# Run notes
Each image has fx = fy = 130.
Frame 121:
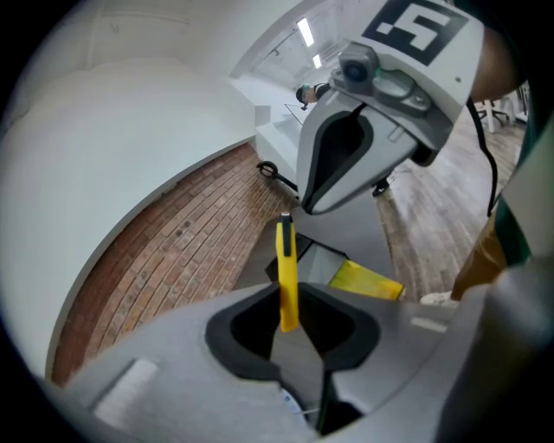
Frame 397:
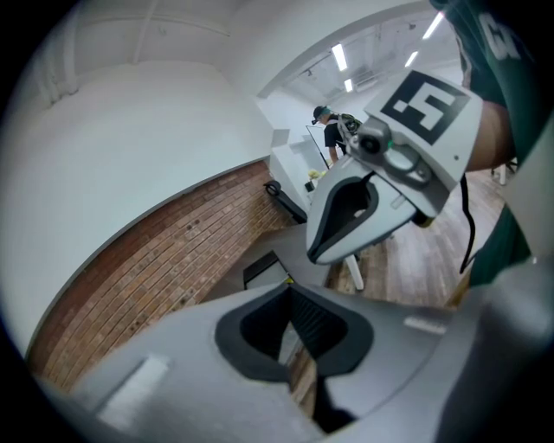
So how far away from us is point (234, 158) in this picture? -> 41.9 inches
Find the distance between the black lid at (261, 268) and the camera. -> 23.8 inches
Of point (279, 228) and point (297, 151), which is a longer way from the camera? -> Point (297, 151)
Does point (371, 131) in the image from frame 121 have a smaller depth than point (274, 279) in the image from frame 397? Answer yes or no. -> Yes
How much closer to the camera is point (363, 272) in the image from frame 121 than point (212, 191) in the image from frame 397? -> 28.9 inches
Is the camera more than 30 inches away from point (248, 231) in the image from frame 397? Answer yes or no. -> Yes
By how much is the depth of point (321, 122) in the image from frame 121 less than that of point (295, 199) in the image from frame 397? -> 59.9 inches
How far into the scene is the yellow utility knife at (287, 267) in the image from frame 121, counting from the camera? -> 4.7 inches
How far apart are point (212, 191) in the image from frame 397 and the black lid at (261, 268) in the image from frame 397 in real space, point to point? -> 31.5 inches
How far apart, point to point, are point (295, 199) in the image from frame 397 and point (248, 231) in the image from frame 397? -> 29.2 inches
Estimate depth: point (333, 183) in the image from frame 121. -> 3.9 inches
